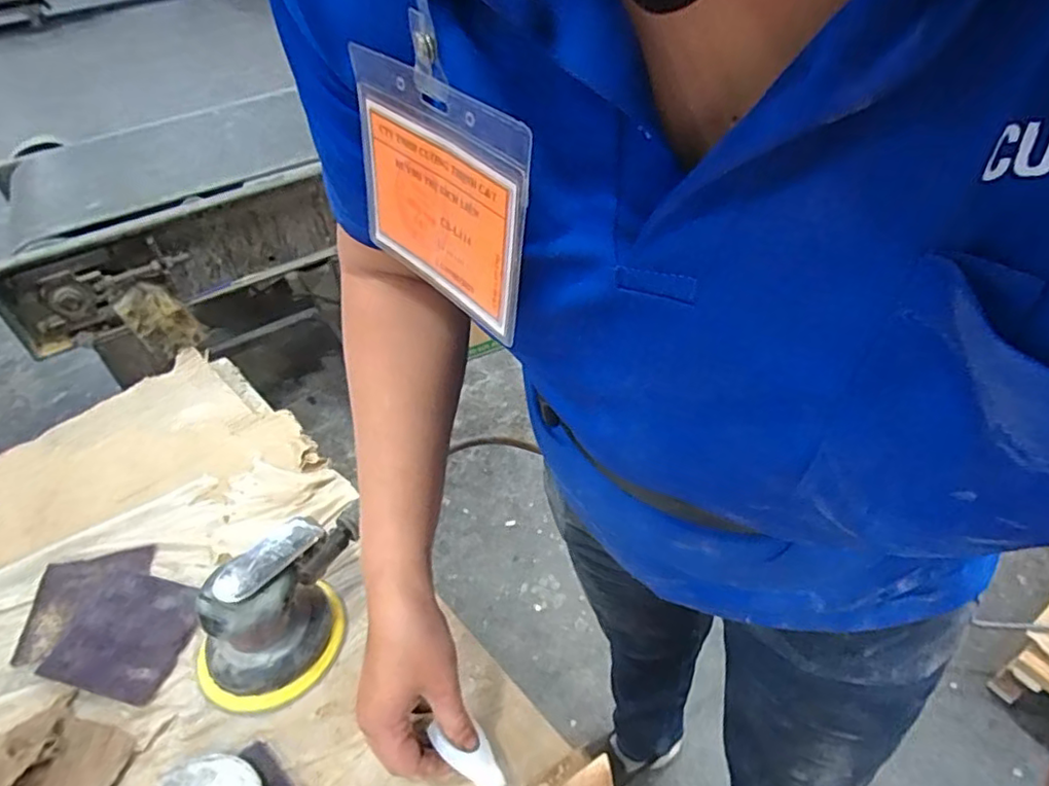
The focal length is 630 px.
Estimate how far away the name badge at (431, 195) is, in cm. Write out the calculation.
Opposite edges: (353, 46), (510, 346)
Actual size ≈ 13.2 cm
Apparent size = sqrt((510 - 353)^2 + (346 - 46)^2) = 339 px
Depth = focal length * actual size / apparent size = 630 * 13.2 / 339 = 24.5 cm
